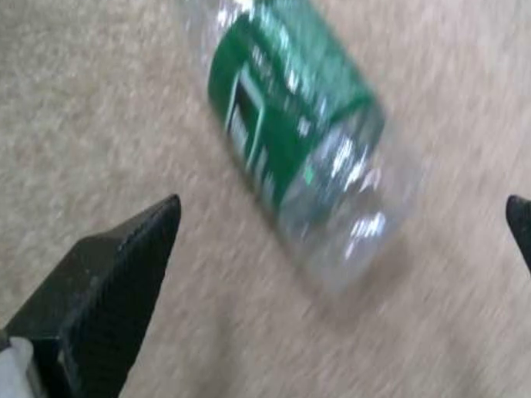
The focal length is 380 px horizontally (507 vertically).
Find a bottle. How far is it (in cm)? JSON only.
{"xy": [319, 154], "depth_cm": 14.4}
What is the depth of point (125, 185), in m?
0.186
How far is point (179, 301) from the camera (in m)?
0.183
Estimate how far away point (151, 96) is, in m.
0.203
